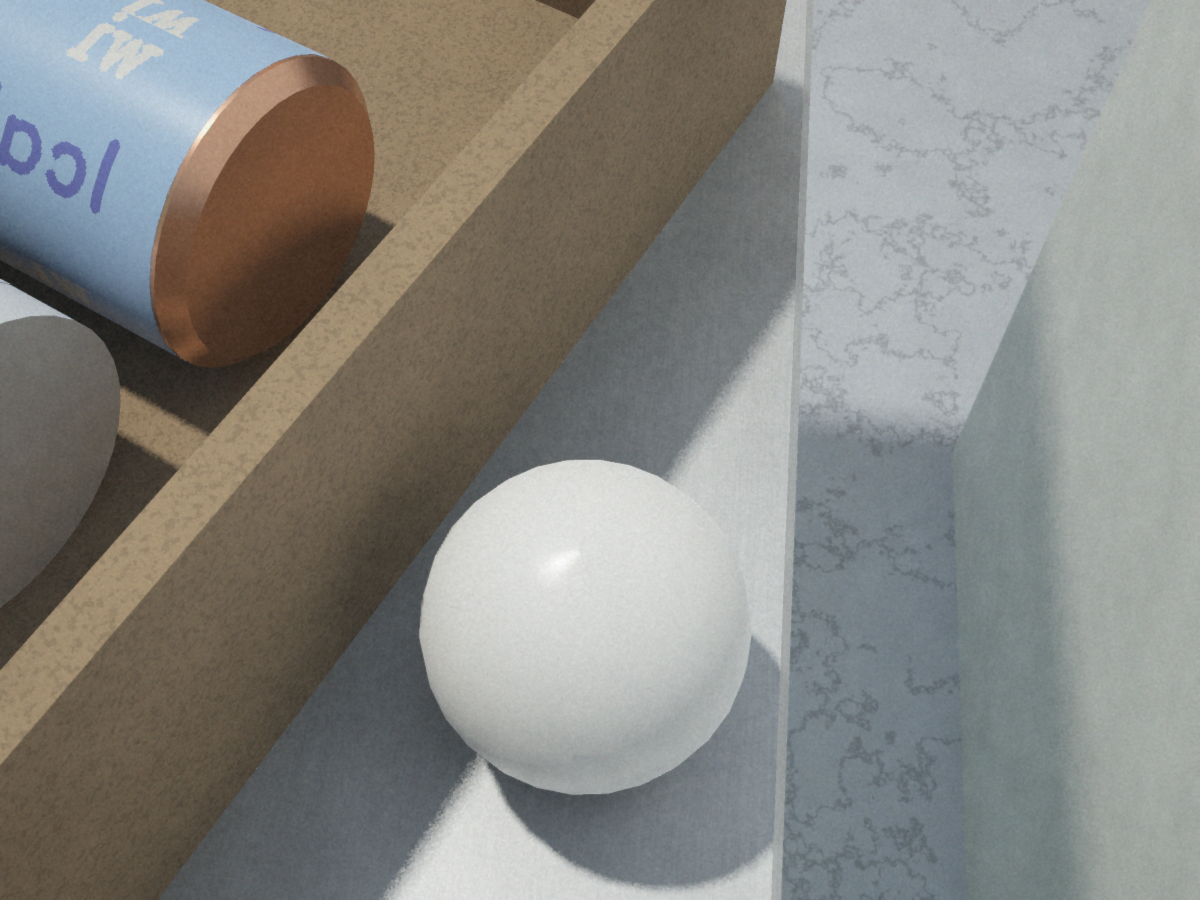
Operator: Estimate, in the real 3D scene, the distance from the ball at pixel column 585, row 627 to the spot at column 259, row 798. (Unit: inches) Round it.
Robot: Roughly 3 in in a straight line.
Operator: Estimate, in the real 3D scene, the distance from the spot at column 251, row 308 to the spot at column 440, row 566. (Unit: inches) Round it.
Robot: Roughly 3 in in a straight line.
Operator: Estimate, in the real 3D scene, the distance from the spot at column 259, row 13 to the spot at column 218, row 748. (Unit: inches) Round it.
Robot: Roughly 8 in in a straight line.
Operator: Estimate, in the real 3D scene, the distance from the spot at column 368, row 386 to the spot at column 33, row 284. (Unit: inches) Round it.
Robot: Roughly 5 in in a straight line.
